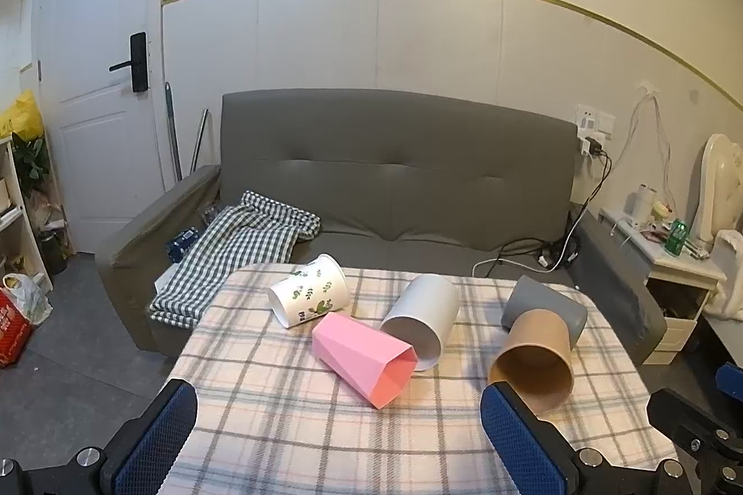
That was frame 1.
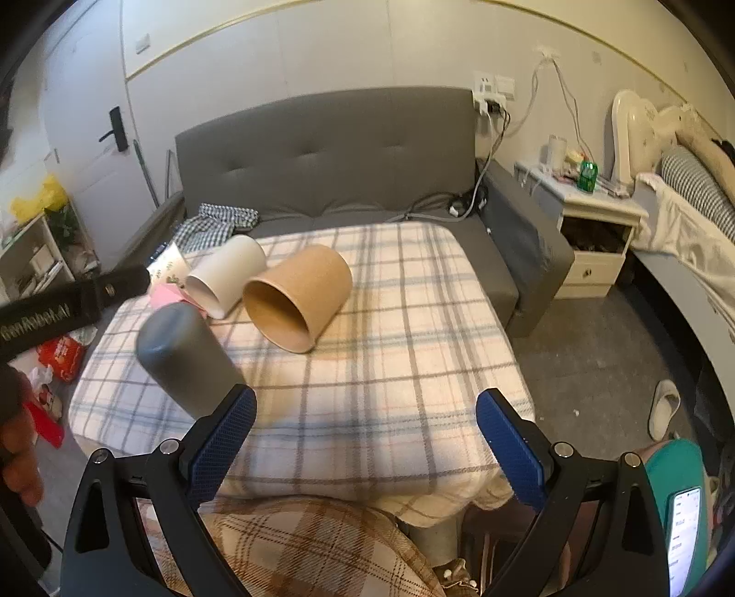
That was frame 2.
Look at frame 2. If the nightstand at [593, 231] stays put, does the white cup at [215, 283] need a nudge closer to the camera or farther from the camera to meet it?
Farther

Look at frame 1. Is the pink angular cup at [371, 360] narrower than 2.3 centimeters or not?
No

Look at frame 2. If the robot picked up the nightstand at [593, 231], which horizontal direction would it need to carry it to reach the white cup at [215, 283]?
Left

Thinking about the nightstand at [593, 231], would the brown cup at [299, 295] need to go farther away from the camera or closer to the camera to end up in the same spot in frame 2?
Farther

